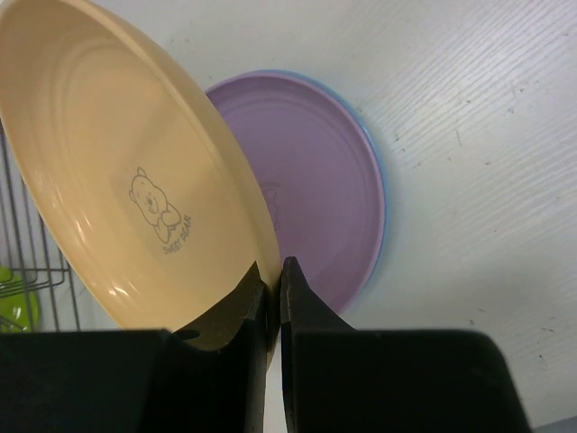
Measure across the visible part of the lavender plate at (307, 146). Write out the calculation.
Physical size ~ 15.9 cm
Edges: (268, 71), (366, 283)
Size in the image = sqrt((366 - 268)**2 + (283 - 71)**2) = 234 px
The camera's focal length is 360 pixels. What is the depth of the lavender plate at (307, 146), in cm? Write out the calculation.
Distance from the camera = focal length * physical size / size in the image = 360 * 15.9 / 234 = 24.5 cm
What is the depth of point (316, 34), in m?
0.262
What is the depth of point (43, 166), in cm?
20.9
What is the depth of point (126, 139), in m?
0.175
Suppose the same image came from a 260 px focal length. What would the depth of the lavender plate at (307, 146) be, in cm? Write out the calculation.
Distance from the camera = focal length * physical size / size in the image = 260 * 15.9 / 234 = 17.7 cm
